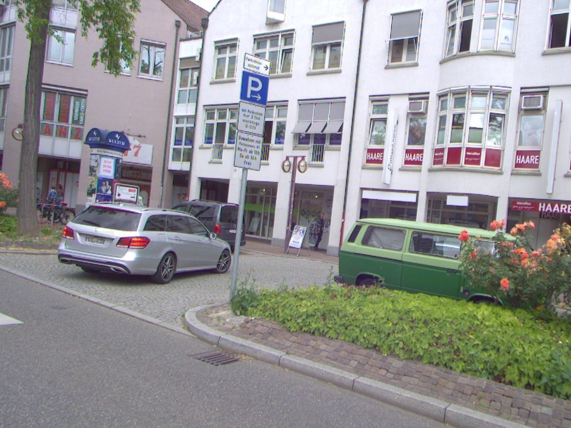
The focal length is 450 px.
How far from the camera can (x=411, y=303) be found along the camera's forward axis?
242 inches

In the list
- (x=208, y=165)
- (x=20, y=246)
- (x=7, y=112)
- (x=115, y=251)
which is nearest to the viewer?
(x=115, y=251)

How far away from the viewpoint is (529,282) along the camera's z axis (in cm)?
536

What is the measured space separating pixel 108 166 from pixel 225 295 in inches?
505

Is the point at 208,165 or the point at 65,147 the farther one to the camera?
the point at 65,147

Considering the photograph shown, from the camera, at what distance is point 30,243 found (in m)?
12.3

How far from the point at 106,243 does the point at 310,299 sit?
4440 mm

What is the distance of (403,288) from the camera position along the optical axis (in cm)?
896

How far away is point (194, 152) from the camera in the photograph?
26.0m

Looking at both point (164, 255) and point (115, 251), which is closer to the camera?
point (115, 251)

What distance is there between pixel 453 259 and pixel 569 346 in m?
4.08

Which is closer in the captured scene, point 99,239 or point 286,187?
point 99,239

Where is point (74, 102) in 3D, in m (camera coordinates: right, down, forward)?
(-12.49, -6.45, 29.31)

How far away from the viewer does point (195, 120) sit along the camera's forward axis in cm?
2601

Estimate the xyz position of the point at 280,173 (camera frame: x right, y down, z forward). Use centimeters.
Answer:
(-20, -191, 2227)

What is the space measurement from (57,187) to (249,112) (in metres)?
28.7

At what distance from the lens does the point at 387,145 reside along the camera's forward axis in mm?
18145

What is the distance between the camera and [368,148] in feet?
63.8

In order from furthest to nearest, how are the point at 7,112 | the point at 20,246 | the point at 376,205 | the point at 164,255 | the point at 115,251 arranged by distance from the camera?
the point at 7,112 → the point at 376,205 → the point at 20,246 → the point at 164,255 → the point at 115,251

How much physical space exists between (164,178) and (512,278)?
25.8 metres

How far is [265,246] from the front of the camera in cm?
2172

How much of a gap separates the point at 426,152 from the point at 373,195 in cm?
287

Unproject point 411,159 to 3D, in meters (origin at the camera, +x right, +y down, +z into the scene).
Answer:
(5.24, -2.18, 18.20)
